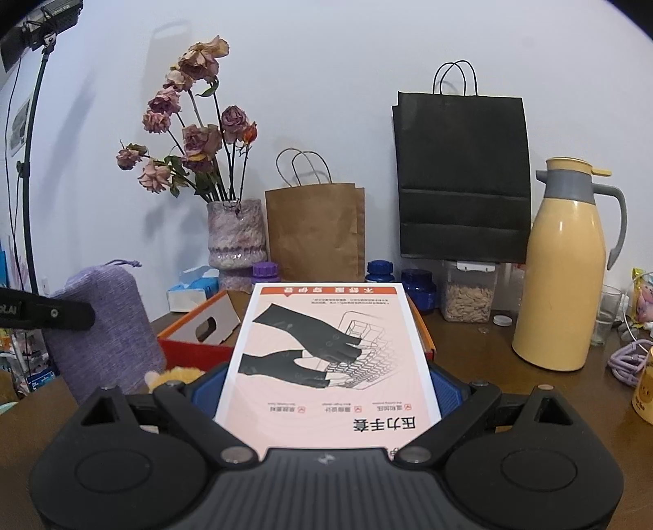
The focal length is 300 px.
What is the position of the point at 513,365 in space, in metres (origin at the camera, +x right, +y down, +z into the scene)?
(0.278, 0.107, 0.384)

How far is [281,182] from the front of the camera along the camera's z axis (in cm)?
66.8

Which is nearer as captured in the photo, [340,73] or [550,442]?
[550,442]

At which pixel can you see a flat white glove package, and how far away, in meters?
[331, 355], 0.132 meters

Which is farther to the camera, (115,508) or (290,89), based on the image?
(290,89)

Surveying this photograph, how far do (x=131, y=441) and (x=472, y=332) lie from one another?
55.2 cm

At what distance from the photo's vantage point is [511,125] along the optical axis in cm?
41.8

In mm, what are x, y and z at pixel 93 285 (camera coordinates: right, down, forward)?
(-165, -6, 167)

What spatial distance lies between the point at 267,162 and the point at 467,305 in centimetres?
54.5

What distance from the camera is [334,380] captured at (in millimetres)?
120

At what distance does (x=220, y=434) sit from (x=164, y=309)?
93.9cm

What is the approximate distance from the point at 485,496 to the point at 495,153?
1.885ft

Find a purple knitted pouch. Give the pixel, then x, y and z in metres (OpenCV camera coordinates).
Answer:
(104, 322), at (-0.161, 0.020, 0.176)

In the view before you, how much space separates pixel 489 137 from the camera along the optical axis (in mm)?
445

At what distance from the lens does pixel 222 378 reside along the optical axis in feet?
0.387

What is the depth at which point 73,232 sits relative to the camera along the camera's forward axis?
89.5 cm

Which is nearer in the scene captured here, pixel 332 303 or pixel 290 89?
pixel 332 303

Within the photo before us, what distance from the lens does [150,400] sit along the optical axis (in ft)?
0.252

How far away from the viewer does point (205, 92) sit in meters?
0.400
